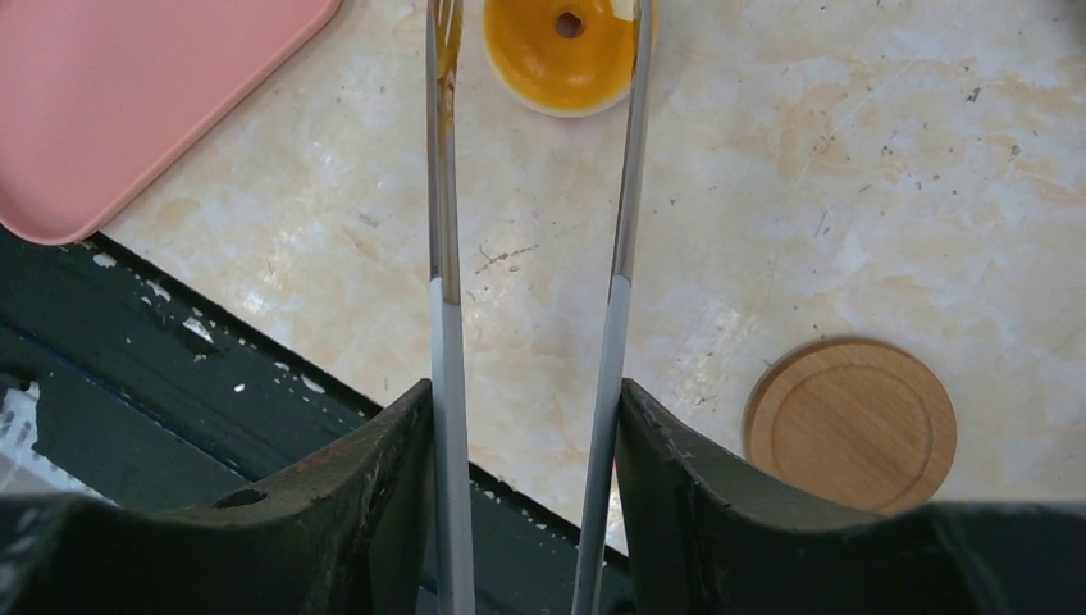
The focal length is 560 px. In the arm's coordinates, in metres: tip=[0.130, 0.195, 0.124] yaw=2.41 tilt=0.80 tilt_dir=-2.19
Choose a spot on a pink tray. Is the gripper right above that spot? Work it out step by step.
Pink tray: at (126, 71)
Where the gripper would land: (560, 337)
Offset right in the image ≈ -0.211 m
Offset up in the image ≈ 0.128 m
Image right, in the arm's axes = (cos(yaw), sin(yaw)) = (cos(2.41), sin(2.41)) = (-0.744, 0.668)
Image up, in the arm's axes = (-sin(yaw), cos(yaw)) = (-0.668, -0.744)
Move = offset right × image right + offset up × image up = -0.211 × (-0.744, 0.668) + 0.128 × (-0.668, -0.744) = (0.071, -0.236) m
Goal = tip + move = (0.130, 0.195) + (0.071, -0.236) = (0.201, -0.041) m
Distance to move = √(0.071² + (-0.236)²) = 0.246 m
Lined up (within 0.02 m)? 0.246 ≥ 0.02, so no
